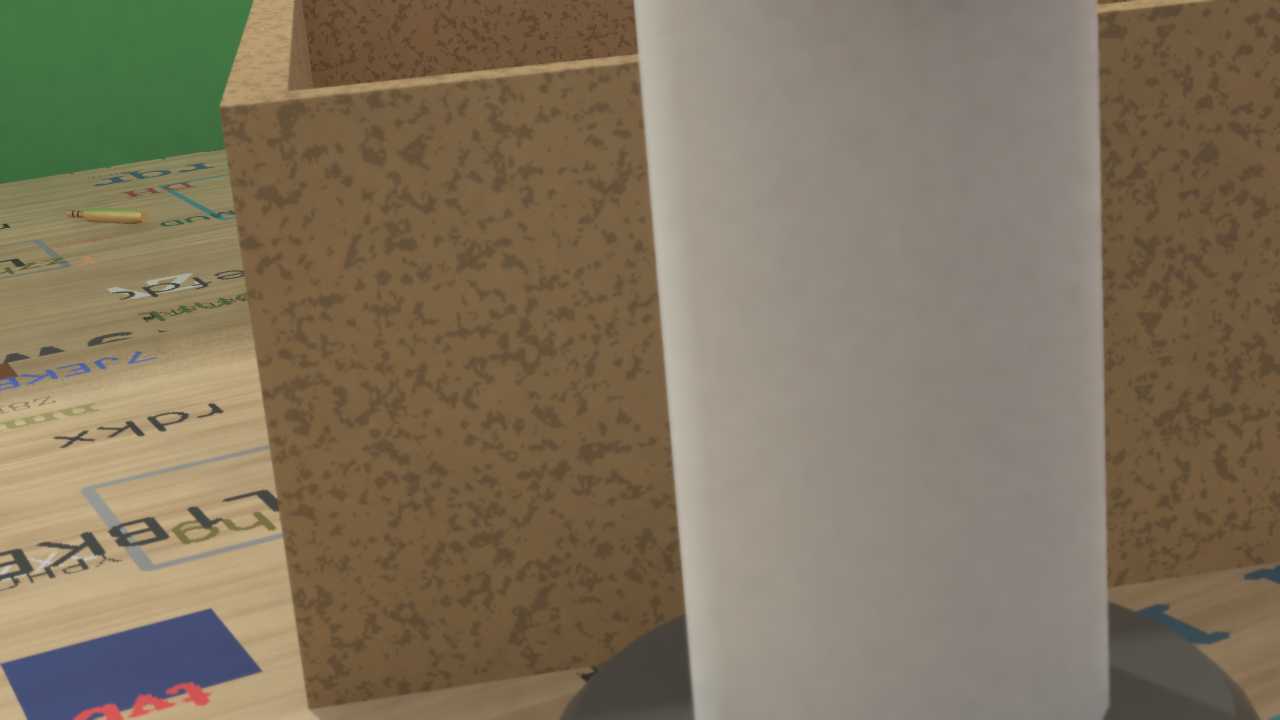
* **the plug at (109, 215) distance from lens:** 879 millimeters
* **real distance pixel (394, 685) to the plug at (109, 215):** 557 millimeters
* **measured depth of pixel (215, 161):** 1030 millimeters
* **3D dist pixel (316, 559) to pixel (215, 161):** 702 millimeters
